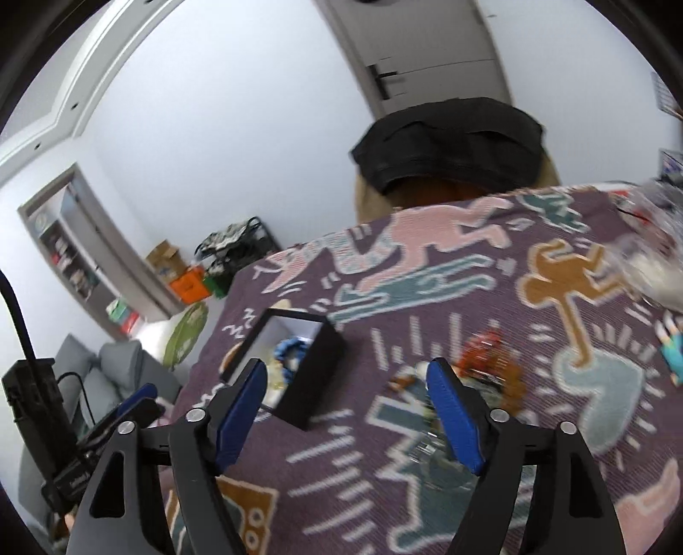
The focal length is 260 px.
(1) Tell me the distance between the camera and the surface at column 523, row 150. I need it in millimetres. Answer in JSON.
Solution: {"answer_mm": 404}
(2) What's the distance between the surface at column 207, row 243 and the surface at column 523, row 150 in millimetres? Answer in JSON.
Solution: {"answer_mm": 1991}
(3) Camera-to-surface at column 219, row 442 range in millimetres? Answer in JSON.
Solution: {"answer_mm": 64}
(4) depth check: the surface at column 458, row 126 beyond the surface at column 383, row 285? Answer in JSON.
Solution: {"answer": true}
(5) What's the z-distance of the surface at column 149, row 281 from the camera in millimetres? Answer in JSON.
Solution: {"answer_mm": 2162}
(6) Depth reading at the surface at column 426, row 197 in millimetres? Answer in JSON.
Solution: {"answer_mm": 570}
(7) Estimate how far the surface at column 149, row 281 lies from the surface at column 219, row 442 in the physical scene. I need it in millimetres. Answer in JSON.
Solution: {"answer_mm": 2897}
